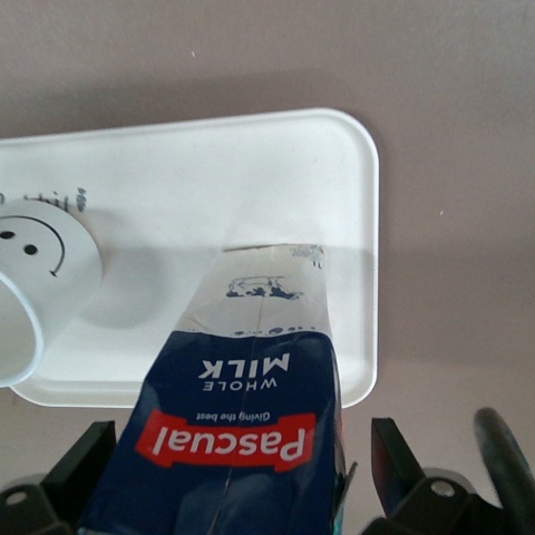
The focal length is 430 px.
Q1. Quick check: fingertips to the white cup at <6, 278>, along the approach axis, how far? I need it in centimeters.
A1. 6.2 cm

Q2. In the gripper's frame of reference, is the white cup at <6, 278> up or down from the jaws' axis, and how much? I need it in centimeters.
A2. up 4.8 cm

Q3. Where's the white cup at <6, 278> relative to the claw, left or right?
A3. left

